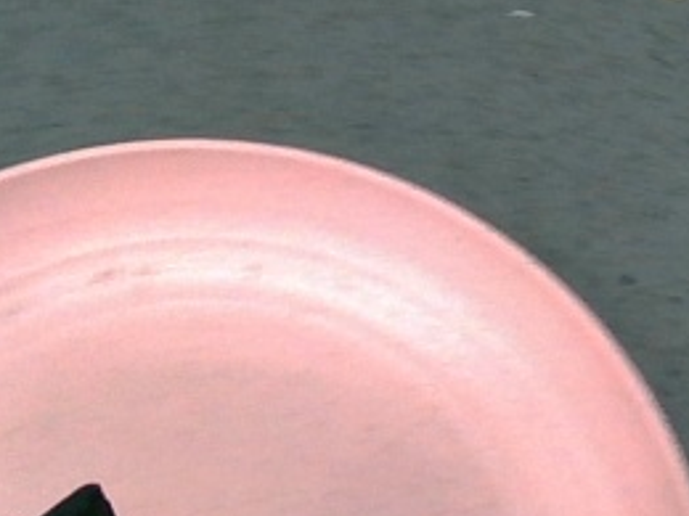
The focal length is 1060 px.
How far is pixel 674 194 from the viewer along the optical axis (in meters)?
0.311

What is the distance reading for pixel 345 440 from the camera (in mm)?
255

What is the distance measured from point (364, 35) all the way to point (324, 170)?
0.266ft

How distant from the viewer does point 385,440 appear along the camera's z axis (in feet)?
0.837

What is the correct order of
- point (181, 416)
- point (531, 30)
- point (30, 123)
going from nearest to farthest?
point (181, 416) < point (30, 123) < point (531, 30)

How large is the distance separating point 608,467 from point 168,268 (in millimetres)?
118

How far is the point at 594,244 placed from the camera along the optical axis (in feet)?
0.981

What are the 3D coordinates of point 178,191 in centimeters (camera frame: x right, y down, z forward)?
(-4.0, -1.6, 27.0)

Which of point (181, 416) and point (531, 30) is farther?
point (531, 30)

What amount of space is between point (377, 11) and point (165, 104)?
75mm

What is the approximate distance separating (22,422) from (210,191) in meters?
0.071

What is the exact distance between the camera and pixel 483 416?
255 mm

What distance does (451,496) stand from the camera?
249 millimetres

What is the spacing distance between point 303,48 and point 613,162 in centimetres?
10.0

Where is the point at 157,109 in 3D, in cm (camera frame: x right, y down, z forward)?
(-5.2, -4.2, 31.2)

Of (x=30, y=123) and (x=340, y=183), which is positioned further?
(x=30, y=123)

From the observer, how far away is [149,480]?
24.8cm

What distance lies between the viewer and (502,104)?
0.323m

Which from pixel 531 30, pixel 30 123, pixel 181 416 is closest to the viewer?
pixel 181 416

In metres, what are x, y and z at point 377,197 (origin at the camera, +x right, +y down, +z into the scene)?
(0.009, -0.015, 0.267)

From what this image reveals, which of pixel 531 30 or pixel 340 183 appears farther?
pixel 531 30

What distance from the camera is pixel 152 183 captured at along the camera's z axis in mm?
269

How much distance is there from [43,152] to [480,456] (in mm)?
147
